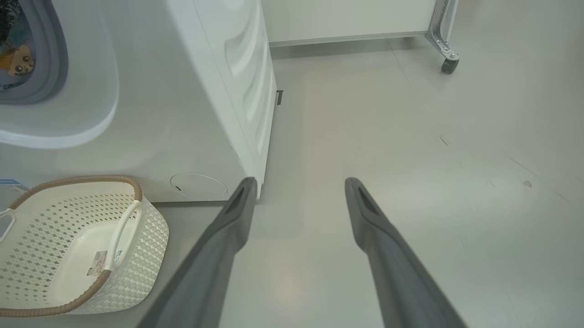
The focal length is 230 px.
How distant is the spot at pixel column 281, row 169 from the spot at pixel column 209, row 171? (in cm) 21
Which one is less deep in the scene, the spot at pixel column 313, row 95 or the spot at pixel column 209, row 171? spot at pixel column 209, row 171
whether the spot at pixel column 67, row 67 is farther from the viewer than the spot at pixel column 480, row 105
(Y/N) N
Give an estimate of the distance between the spot at pixel column 313, row 95 and the spot at pixel column 480, row 105. (in cm) 51
What's the camera's distance to the spot at pixel column 201, row 49? (in cm) 25
